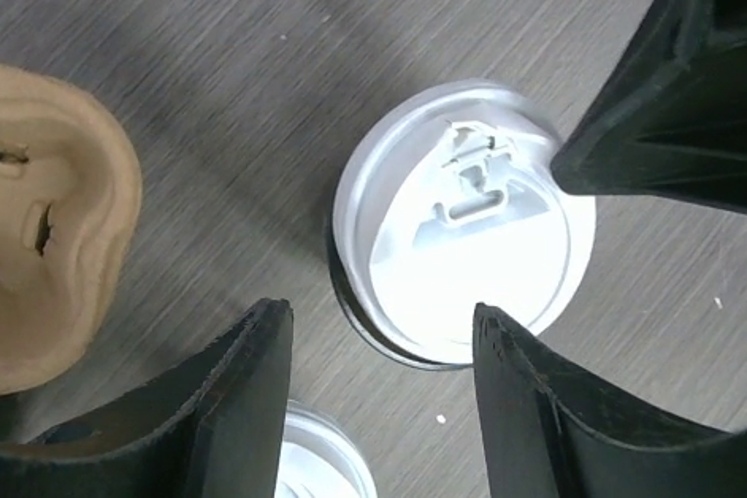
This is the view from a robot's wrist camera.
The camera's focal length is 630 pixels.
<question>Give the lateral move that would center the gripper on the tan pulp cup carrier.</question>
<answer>13.9cm left</answer>
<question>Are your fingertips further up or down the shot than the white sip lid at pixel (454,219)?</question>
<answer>down</answer>
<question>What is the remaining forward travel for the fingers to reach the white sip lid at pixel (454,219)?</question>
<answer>4.4cm</answer>
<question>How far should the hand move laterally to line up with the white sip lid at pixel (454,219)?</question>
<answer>2.2cm right</answer>
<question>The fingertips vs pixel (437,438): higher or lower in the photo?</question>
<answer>higher</answer>
